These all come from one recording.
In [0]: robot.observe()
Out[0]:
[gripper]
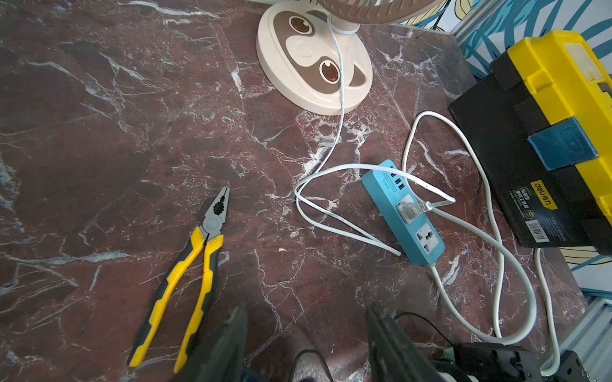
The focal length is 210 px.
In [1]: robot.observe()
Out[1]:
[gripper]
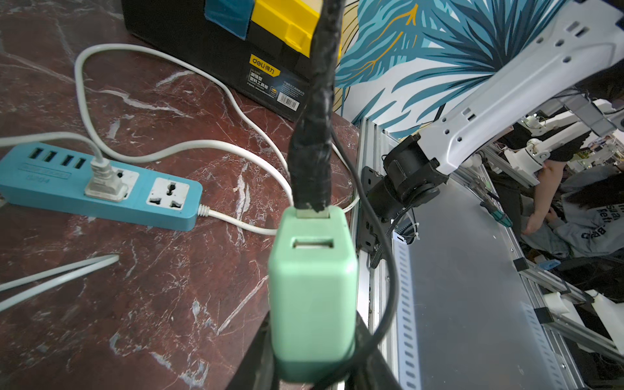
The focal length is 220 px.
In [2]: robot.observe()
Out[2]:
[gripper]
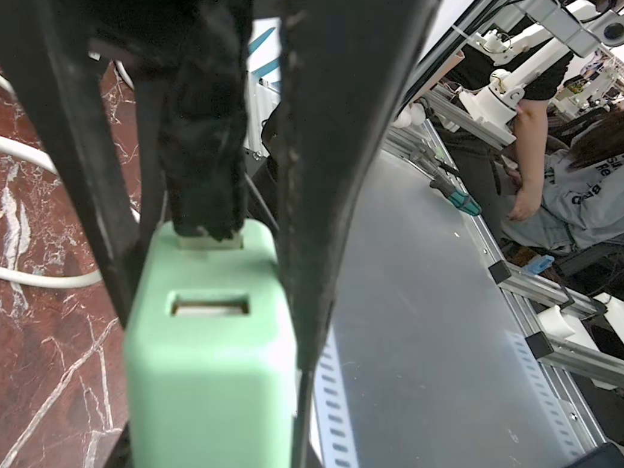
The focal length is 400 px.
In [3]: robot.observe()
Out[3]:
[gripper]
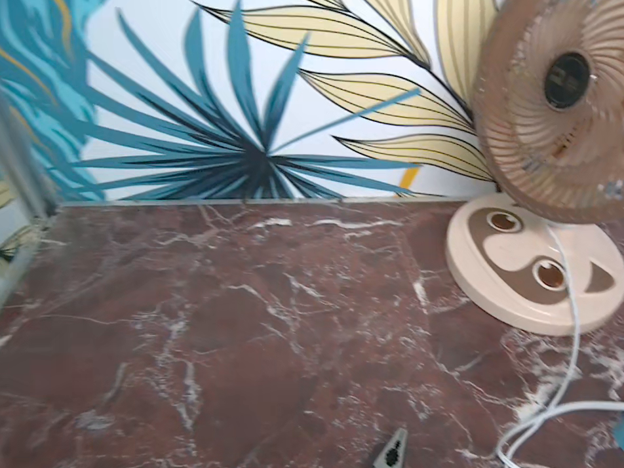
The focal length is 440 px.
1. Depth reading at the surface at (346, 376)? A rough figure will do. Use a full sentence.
Seen from the camera, the surface at (346, 376) lies at a depth of 44 cm.
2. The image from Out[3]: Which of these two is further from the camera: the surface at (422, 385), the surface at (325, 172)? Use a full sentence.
Given the surface at (422, 385) and the surface at (325, 172), the farther one from the lens is the surface at (325, 172).
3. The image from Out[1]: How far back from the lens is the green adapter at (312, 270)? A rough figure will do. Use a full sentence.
The green adapter at (312, 270) is at a depth of 6 cm.
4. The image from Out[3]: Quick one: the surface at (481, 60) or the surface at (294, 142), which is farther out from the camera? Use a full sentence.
When the surface at (294, 142) and the surface at (481, 60) are compared by camera distance, the farther is the surface at (294, 142).
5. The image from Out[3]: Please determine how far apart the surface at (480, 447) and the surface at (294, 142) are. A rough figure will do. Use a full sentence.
The surface at (480, 447) and the surface at (294, 142) are 42 cm apart.
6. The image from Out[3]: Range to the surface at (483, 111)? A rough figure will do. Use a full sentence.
In camera coordinates, the surface at (483, 111) has a depth of 46 cm.
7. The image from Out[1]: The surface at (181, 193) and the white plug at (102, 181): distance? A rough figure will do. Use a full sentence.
In the real scene, the surface at (181, 193) and the white plug at (102, 181) are separated by 7 cm, point to point.
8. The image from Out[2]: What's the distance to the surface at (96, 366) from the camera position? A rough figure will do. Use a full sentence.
The distance between the lens and the surface at (96, 366) is 27 cm.
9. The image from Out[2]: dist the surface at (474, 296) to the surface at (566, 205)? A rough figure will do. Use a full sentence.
The Euclidean distance from the surface at (474, 296) to the surface at (566, 205) measures 147 cm.
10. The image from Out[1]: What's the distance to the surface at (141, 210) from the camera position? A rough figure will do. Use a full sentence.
The camera is separated from the surface at (141, 210) by 22 cm.
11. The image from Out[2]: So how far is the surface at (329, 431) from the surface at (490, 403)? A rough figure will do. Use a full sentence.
The surface at (490, 403) lies at a distance from the surface at (329, 431) of about 26 cm.
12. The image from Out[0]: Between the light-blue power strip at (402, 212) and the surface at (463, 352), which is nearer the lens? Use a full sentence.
Of the two, the surface at (463, 352) and the light-blue power strip at (402, 212), the one nearest the camera is the surface at (463, 352).
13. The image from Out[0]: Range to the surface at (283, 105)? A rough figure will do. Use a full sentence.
The surface at (283, 105) is at a depth of 34 cm.
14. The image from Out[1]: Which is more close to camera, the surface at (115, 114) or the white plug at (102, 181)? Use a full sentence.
Checking the surface at (115, 114) against the white plug at (102, 181), the one with less depth is the white plug at (102, 181).
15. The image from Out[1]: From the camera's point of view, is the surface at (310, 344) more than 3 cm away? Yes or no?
yes
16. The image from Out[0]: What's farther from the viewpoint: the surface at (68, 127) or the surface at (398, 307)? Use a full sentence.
Seen from the camera, of the surface at (68, 127) and the surface at (398, 307) the further one is the surface at (398, 307).
